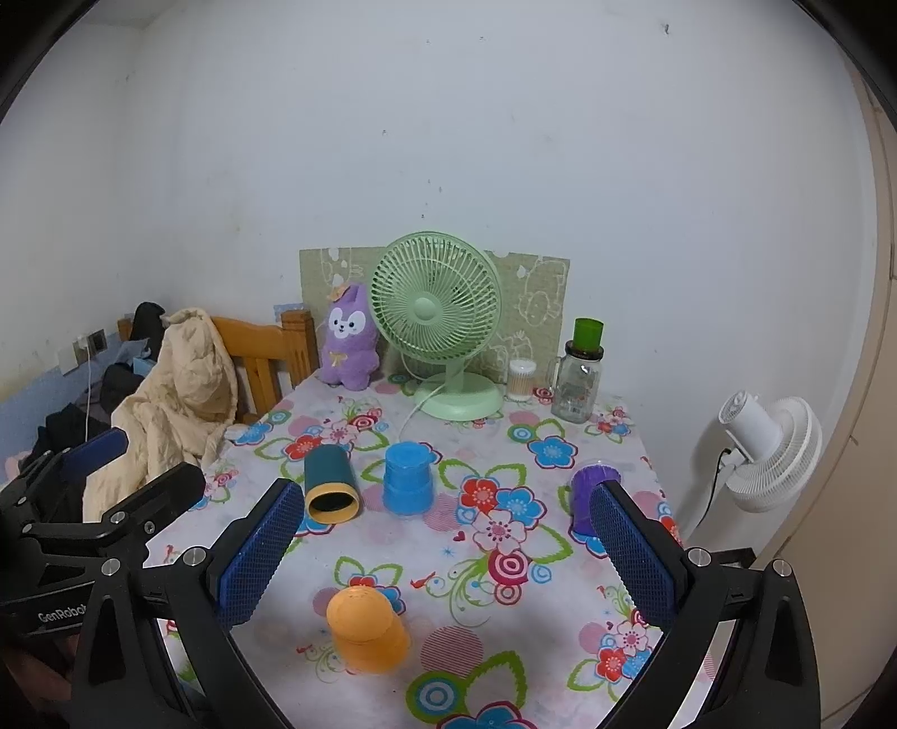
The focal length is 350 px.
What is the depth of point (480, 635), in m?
0.269
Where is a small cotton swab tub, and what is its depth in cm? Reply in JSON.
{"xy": [522, 380], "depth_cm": 67.2}
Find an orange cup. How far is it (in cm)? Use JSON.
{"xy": [366, 628], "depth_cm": 20.7}
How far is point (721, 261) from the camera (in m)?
0.541
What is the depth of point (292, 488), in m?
0.100
